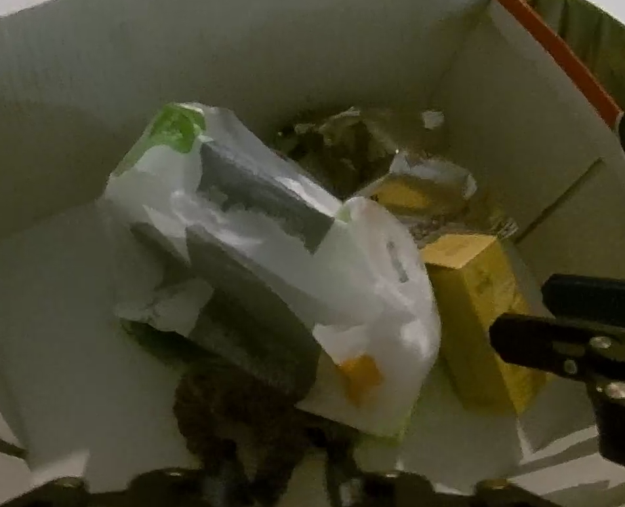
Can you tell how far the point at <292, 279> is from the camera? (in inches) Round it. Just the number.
5
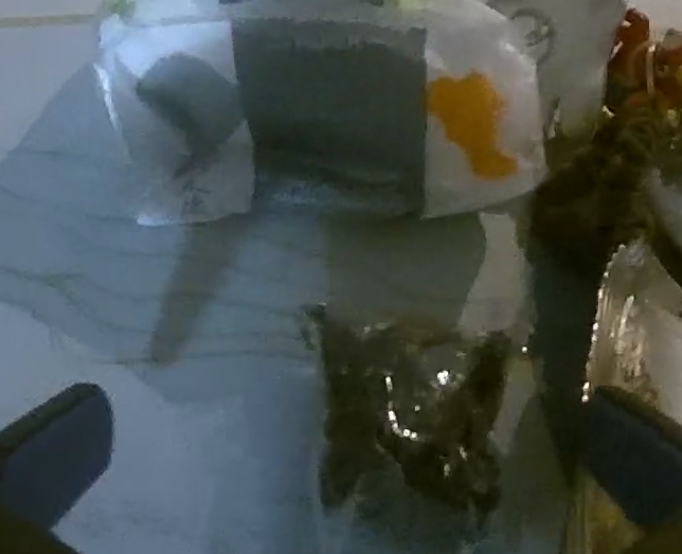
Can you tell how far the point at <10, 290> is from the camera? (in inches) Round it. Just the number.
7
